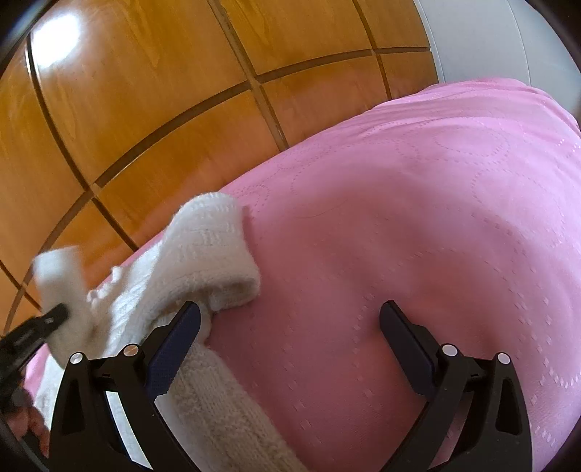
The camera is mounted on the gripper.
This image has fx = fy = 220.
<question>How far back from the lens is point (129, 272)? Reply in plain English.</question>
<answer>The distance between the camera and point (129, 272) comes out to 231 mm.</answer>
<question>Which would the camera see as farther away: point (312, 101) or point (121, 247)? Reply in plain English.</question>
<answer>Of point (312, 101) and point (121, 247), the one farther from the camera is point (312, 101).</answer>
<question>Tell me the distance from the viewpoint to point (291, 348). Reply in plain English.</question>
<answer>From the lens, point (291, 348) is about 103 mm away.</answer>
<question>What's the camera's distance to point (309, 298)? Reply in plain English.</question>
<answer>Point (309, 298) is at a depth of 122 mm.</answer>
